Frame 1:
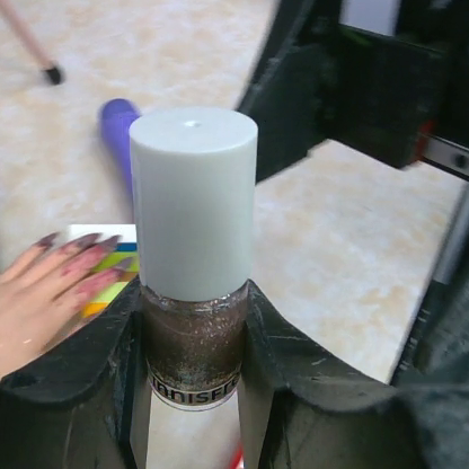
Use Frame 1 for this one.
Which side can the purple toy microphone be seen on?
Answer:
left
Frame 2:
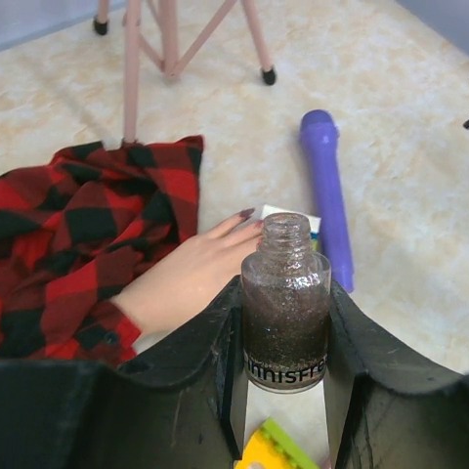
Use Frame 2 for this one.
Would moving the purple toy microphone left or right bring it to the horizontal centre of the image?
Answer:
left
